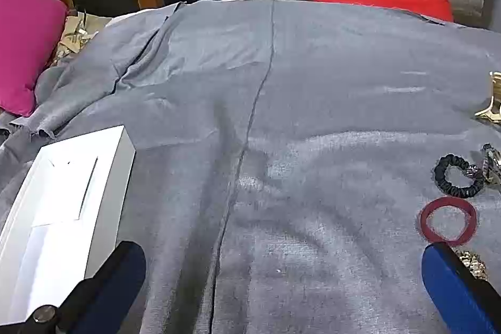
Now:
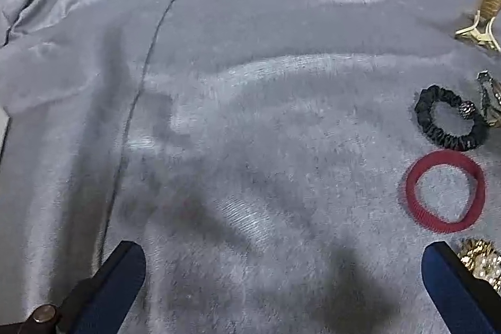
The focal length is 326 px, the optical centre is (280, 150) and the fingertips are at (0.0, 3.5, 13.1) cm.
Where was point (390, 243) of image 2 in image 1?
[406, 250]
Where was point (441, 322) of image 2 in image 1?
[441, 320]
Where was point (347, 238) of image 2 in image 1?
[379, 245]
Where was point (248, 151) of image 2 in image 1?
[321, 193]
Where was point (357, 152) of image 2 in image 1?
[391, 197]
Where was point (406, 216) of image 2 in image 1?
[419, 235]
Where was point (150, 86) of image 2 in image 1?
[252, 145]
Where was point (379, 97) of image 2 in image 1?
[411, 163]
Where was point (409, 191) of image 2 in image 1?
[423, 221]
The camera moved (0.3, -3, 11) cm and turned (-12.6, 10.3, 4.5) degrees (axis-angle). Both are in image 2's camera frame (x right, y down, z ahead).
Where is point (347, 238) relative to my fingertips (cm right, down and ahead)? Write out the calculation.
In image 1: (379, 245)
Lens distortion: too large to triangulate
Depth by eye ≈ 16.2 cm
Right of the camera ≈ 3.5 cm
Down from the camera ≈ 4.5 cm
Offset = (right, down, depth) - fingertips = (3.5, 4.5, 16.2) - (0.0, 3.5, 13.1) = (3.5, 1.0, 3.1) cm
Is that point where the fingertips would close? no
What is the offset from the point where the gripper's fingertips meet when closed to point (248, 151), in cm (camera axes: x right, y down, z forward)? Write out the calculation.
In image 1: (321, 193)
Lens distortion: small
Corrected for the turn = (321, 193) rotated by (12.6, -10.3, -4.5) degrees = (262, 120)
Shift in y = 120 - 151 = -31 px
Pixels from centre = 120 - 150 = -30 px
Depth = (focal length · move down - pixels from centre · move ahead) / shift = (326 · (-3) - (-30) · 11) / (-31) = (-978 - (-330)) / (-31) = -648 / (-31) = 20.9 cm
Right of the camera = (x - centre x) · depth / focal length = (248 - 280) · 20.9 / 326 = -2.1 cm
Down from the camera = (y - centre y) · depth / focal length = (151 - 150) · 20.9 / 326 = 0.1 cm
Offset = (right, down, depth) - fingertips = (-2.1, 0.1, 20.9) - (0.0, 3.5, 13.1) = (-2.1, -3.4, 7.8) cm
Is that point where the fingertips would close? no
